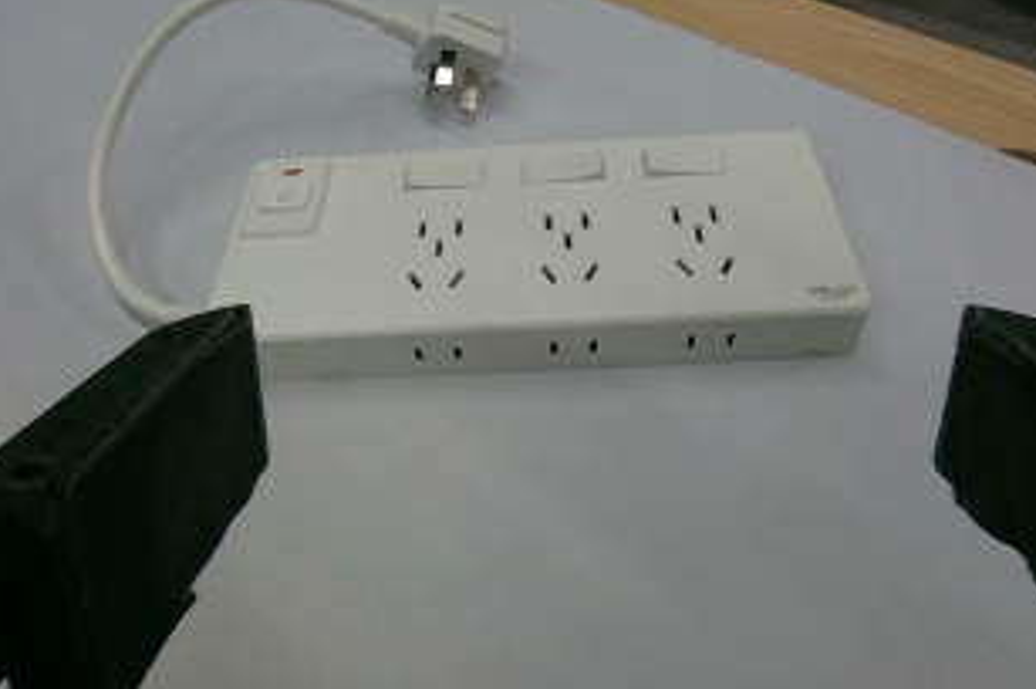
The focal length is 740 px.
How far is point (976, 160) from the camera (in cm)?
29.5
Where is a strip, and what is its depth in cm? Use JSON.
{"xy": [544, 261], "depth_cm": 24.3}
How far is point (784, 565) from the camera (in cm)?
20.0
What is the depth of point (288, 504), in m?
0.221
